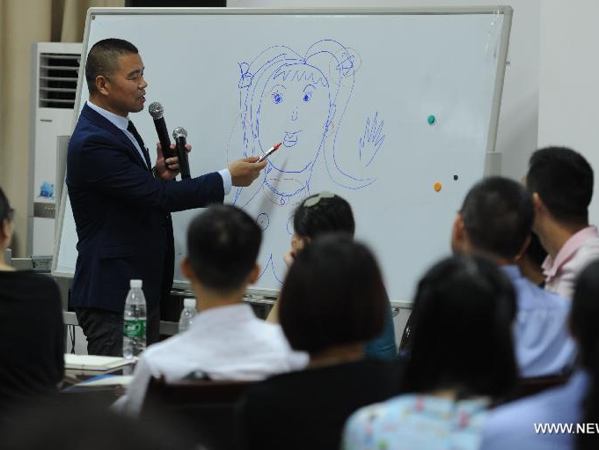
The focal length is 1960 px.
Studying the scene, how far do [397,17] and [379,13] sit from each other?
0.29ft

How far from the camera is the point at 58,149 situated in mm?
8971

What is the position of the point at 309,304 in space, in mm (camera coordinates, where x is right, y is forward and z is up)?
(16, 3256, -131)

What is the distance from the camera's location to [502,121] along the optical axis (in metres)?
8.79

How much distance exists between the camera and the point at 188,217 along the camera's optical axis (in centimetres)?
795

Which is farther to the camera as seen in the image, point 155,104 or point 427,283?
point 155,104

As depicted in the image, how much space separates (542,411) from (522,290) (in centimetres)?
138

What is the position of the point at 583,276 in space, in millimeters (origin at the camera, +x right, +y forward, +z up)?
(413, 2863, -74)

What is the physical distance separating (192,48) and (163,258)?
1105 millimetres

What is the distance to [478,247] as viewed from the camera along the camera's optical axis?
4396 millimetres

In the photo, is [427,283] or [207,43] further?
[207,43]

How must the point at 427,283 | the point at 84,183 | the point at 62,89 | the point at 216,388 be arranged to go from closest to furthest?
the point at 427,283 → the point at 216,388 → the point at 84,183 → the point at 62,89

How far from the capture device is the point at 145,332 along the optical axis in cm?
703

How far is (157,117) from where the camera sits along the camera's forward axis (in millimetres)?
7478

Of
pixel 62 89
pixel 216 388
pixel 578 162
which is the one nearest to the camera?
pixel 216 388

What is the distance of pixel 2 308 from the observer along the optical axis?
4.53m

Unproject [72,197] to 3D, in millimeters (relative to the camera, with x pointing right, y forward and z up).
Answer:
(-847, 7321, 102)

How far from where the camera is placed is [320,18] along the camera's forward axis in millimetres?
7728

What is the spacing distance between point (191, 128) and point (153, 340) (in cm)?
97

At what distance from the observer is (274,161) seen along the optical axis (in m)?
7.73

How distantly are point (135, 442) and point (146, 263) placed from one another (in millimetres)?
5889

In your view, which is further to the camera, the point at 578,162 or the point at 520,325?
the point at 578,162

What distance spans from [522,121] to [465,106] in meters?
1.48
